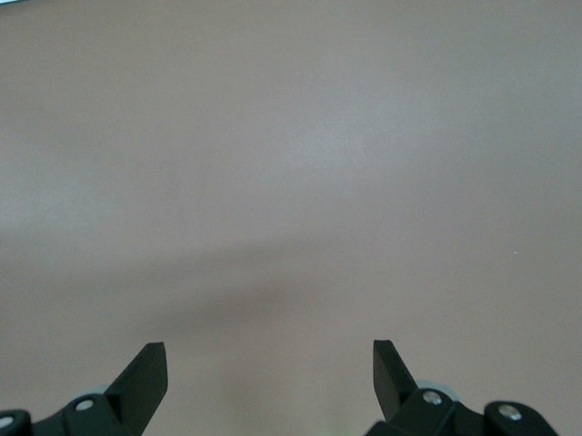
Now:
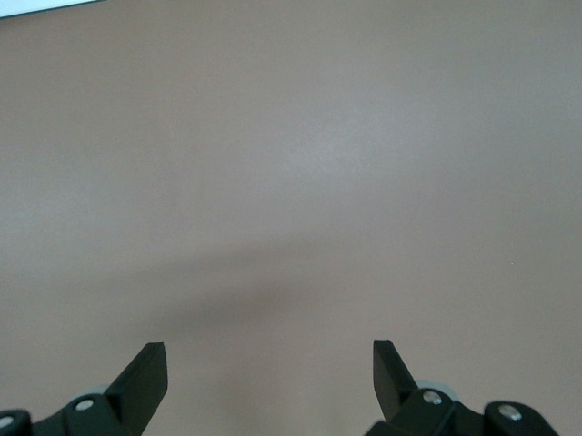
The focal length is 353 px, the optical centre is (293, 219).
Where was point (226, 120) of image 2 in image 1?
[228, 108]
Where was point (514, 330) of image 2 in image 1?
[516, 320]
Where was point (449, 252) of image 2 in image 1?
[452, 242]
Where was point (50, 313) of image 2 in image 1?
[51, 303]
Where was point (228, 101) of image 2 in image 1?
[229, 89]
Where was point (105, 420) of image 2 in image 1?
on the gripper
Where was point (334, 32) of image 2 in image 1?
[336, 18]
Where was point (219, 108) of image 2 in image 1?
[220, 96]
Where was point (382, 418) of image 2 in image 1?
on the gripper
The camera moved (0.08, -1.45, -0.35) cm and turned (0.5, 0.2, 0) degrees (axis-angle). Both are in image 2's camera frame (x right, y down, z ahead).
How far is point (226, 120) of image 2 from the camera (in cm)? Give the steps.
Same point in image 1: (228, 108)
Lens distortion: small
Without the rotation = (228, 108) rotated by (-0.5, -0.2, 0) degrees = (227, 111)
Disparity in y = 111 − 120 = -9 px, too small to triangulate
Estimated depth ≈ 61.2 cm
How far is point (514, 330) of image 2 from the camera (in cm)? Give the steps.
Same point in image 1: (516, 320)
Lens distortion: small
Without the rotation = (516, 320) rotated by (-0.5, -0.2, 0) degrees = (515, 323)
Disparity in y = 323 − 330 = -7 px, too small to triangulate
Estimated depth ≈ 63.9 cm
